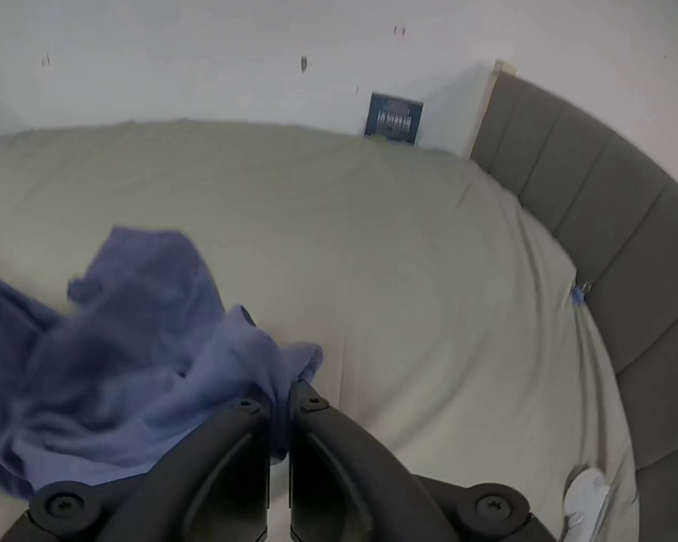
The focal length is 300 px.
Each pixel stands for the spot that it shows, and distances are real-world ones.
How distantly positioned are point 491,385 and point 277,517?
0.911ft

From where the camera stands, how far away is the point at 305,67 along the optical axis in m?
0.76

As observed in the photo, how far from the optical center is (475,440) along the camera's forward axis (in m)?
0.28

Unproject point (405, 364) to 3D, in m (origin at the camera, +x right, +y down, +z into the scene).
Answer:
(0.080, 0.107, 0.333)

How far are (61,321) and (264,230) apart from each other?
31.3 centimetres

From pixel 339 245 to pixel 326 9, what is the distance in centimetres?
73.3

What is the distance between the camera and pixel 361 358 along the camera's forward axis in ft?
1.08

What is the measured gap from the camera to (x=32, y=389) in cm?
16.8

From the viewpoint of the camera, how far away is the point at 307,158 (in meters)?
0.65

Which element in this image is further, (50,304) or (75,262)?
(75,262)

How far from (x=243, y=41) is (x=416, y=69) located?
0.54m

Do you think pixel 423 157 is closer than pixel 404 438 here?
No

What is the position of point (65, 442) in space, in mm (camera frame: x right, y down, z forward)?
(-237, 165, 160)

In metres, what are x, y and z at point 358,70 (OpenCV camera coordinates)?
(0.085, -0.609, 0.787)

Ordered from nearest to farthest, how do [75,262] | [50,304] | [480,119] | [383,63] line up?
1. [50,304]
2. [75,262]
3. [383,63]
4. [480,119]

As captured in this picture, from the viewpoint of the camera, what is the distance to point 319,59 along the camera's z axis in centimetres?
75.1

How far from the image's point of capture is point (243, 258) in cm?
39.4

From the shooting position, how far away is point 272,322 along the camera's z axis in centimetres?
33.6

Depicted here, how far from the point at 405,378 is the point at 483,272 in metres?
0.24

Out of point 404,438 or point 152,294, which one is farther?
point 152,294

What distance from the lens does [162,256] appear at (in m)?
0.34

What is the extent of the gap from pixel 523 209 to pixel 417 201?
27.9cm

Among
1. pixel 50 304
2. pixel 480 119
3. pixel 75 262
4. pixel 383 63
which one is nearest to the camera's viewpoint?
pixel 50 304
